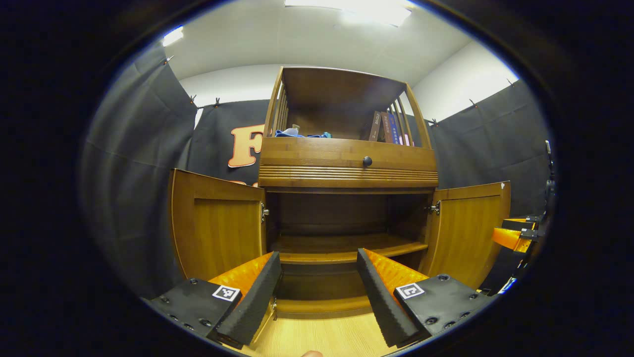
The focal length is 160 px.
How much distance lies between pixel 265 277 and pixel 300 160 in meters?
0.287

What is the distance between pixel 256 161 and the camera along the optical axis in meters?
0.859

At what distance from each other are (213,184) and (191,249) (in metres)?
0.110

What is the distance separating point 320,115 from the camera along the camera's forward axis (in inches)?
29.30

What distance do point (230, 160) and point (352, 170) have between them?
0.776m

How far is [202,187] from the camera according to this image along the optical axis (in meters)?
0.169

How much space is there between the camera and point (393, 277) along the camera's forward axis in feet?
0.273

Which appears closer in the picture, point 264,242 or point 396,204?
point 264,242

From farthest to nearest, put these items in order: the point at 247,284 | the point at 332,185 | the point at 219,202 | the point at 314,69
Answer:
the point at 314,69 → the point at 332,185 → the point at 219,202 → the point at 247,284

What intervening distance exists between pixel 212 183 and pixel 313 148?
22.9cm

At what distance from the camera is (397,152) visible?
1.162 feet

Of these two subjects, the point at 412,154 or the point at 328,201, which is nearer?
the point at 412,154

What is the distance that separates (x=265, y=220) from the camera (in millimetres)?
397

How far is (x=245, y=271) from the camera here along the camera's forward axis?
9.1cm

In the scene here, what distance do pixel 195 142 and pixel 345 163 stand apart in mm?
970

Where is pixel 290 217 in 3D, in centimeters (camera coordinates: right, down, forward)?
(-11.2, 19.2, 68.6)

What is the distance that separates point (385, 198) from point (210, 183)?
2.356 ft

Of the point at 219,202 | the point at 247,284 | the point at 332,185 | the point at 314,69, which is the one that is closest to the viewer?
the point at 247,284

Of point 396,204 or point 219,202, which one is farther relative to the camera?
point 396,204

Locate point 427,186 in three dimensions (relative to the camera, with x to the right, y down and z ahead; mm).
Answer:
(303, 20, 355)

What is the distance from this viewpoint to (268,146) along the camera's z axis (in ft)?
1.125

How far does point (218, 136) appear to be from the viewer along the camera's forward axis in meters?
0.838

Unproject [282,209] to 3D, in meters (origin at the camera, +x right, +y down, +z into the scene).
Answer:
(-0.149, 0.149, 0.685)
